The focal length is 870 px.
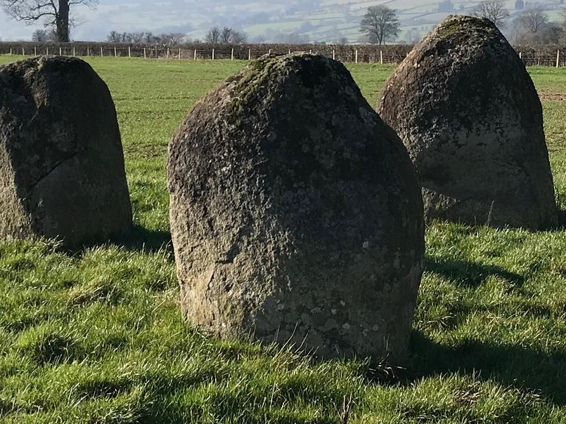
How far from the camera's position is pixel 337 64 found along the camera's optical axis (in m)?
7.54

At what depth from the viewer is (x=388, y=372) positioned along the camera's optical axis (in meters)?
6.88

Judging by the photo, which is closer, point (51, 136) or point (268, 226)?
point (268, 226)

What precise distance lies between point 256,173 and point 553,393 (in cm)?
292

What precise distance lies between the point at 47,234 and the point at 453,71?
18.6 feet

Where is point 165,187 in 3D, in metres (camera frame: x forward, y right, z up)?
(13.58, -1.77, 0.39)

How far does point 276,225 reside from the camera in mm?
6851

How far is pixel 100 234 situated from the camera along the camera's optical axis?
10.3 m

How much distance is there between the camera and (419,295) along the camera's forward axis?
8.48 metres

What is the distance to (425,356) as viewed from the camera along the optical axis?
24.0ft

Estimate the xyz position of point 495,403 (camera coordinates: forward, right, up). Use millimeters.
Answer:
(6399, 1579, -1424)

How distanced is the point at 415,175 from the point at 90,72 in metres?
4.98

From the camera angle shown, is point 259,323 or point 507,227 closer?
point 259,323

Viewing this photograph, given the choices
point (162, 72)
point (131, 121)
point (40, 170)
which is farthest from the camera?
point (162, 72)

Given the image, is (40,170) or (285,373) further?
(40,170)

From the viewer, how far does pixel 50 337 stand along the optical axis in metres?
7.26

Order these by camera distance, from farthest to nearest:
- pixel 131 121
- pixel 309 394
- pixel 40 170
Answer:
pixel 131 121 → pixel 40 170 → pixel 309 394

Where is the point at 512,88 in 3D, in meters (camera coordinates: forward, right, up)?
(11.61, 3.17, 1.71)

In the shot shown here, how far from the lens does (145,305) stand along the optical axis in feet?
26.2

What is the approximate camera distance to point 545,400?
658 cm

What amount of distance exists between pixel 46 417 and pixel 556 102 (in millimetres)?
31665

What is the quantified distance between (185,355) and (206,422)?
873mm

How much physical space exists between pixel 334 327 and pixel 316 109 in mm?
1749
